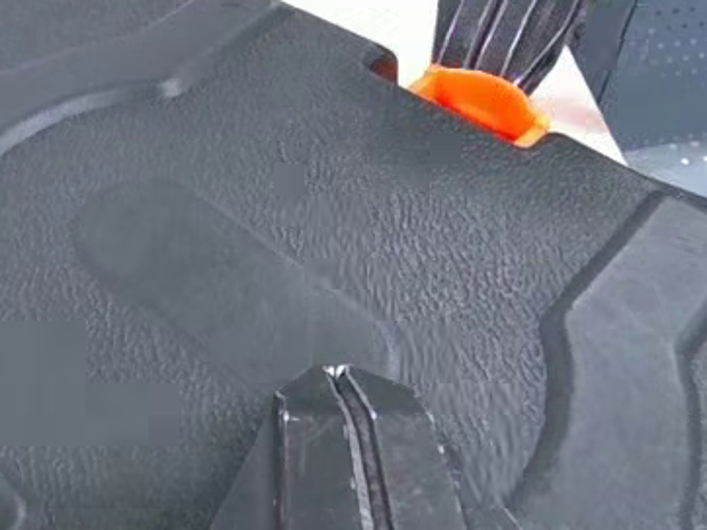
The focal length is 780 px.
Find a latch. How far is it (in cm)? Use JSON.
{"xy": [481, 96], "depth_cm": 17.1}
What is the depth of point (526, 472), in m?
0.107
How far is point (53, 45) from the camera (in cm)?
19.0
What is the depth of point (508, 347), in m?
0.123
